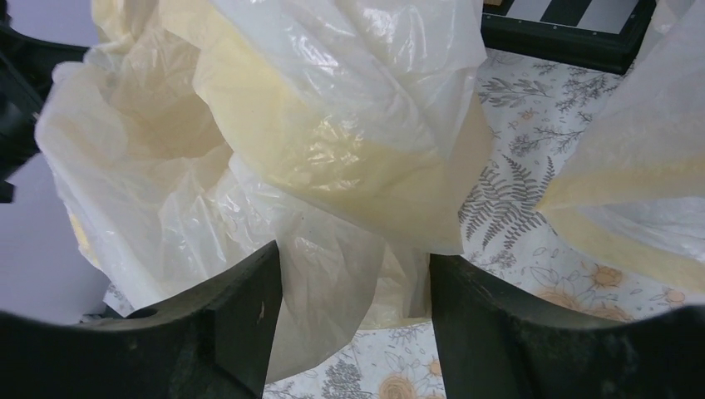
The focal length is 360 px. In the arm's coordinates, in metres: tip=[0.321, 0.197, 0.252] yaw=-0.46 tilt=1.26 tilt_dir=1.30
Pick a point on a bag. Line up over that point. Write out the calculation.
Bag: at (332, 191)
Going straight down, the gripper lands at: (353, 247)
Gap right in the image ≈ 0.010 m (measured in the arm's xy plane; from this camera angle, the point appears left of the landing spot)
Gap up in the image ≈ 0.013 m
Image right, in the arm's axes = (cos(yaw), sin(yaw)) = (cos(-0.46), sin(-0.46)) = (0.896, -0.444)
Image up, in the arm's axes = (-sin(yaw), cos(yaw)) = (0.444, 0.896)
Move = gap right * image right + gap up * image up = 0.010 * (0.896, -0.444) + 0.013 * (0.444, 0.896) = (0.015, 0.007) m
New position = tip + move = (0.321, 0.197) + (0.015, 0.007) = (0.336, 0.204) m
Distance to move = sqrt(0.015^2 + 0.007^2) = 0.017 m
Lined up before moving (within 0.02 m)? 0.017 < 0.02, so yes
